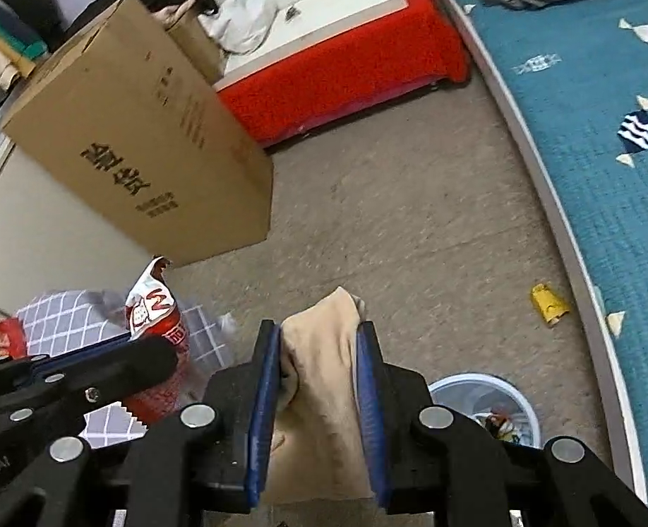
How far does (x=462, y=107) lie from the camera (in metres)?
1.309

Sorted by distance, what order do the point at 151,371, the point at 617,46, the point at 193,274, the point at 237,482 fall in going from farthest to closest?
the point at 193,274 → the point at 617,46 → the point at 151,371 → the point at 237,482

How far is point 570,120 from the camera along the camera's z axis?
2.047 ft

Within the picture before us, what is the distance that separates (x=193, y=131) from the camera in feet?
3.722

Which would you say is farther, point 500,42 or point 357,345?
point 500,42

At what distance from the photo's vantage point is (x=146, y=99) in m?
0.967

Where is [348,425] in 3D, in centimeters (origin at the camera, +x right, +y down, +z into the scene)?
(0.7, 4.4, 11.3)

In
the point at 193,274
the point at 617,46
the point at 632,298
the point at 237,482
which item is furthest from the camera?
the point at 193,274

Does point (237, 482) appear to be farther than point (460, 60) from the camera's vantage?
No

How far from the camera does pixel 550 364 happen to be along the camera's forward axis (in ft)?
2.773

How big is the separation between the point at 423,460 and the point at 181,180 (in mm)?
1227

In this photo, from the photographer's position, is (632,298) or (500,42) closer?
(632,298)

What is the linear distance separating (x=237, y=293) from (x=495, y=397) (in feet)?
2.925

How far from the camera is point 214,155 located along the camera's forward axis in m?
1.214

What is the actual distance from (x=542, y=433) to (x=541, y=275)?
1.218ft

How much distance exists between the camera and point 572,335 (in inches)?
33.44

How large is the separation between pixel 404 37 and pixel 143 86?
768 millimetres

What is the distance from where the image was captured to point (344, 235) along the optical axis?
1.287 metres

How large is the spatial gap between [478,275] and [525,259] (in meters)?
0.124

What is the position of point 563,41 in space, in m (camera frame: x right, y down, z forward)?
(0.491, -0.439, 0.702)

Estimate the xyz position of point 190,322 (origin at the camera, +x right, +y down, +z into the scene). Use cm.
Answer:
(-21.4, 9.7, 67.3)

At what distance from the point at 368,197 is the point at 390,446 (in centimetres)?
126.3

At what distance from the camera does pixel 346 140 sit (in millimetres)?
1474
